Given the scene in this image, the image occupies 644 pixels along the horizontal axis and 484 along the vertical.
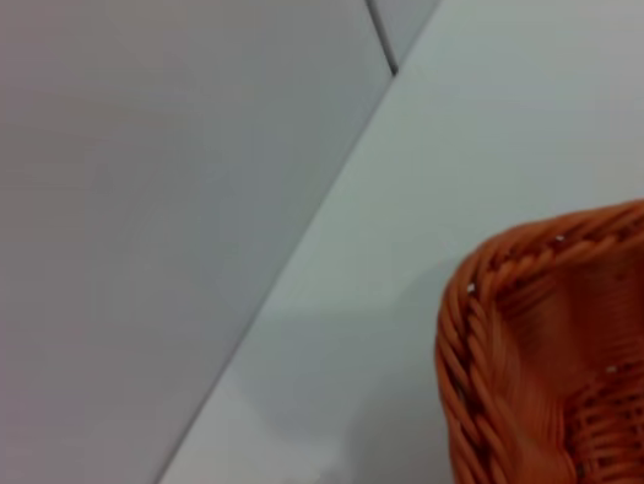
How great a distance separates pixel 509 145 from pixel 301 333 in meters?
0.15

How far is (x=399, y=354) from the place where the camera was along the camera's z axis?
38.1cm

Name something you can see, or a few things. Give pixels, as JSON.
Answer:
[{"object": "basket", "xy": [503, 334]}]

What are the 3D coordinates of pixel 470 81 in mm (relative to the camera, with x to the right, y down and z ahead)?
(85, -92, 429)

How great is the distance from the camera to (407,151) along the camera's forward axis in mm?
422

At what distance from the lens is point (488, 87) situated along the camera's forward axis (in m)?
0.42

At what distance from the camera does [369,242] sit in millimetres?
408

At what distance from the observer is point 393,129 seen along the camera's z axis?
0.43 m

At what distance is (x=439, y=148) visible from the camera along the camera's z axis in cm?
41.7

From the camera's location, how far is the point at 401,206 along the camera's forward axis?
410mm

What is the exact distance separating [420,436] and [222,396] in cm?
10.5

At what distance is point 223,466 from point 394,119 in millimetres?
212

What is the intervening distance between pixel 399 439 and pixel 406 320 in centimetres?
5.9

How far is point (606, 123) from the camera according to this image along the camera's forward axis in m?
0.40

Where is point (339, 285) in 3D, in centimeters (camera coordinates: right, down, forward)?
(0.9, 2.4, 40.4)
